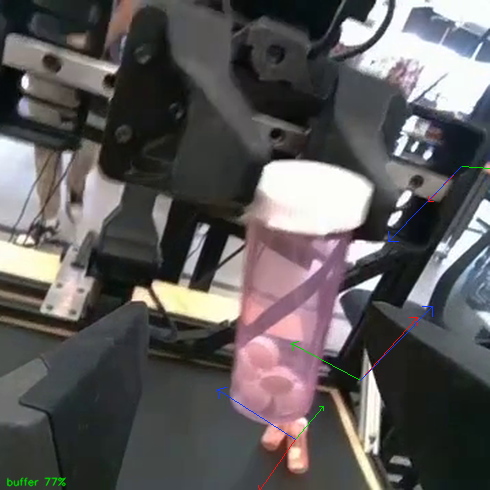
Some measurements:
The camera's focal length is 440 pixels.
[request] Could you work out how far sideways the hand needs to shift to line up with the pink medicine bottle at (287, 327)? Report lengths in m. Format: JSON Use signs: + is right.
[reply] {"right_m": 0.007}
